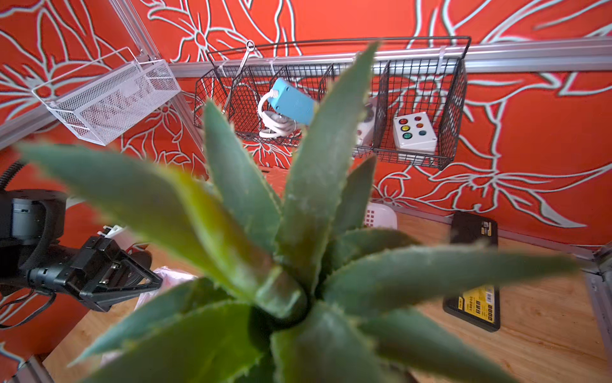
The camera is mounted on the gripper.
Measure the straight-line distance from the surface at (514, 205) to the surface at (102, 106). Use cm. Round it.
Looks like 98 centimetres.
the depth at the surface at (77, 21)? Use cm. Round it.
About 54 centimetres from the camera.
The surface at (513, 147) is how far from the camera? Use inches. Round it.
It's about 17 inches away.
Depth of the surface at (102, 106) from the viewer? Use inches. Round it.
It's roughly 19 inches from the lens.
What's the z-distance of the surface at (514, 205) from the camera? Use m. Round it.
The depth is 0.50 metres.
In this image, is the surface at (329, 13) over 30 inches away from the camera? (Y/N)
N
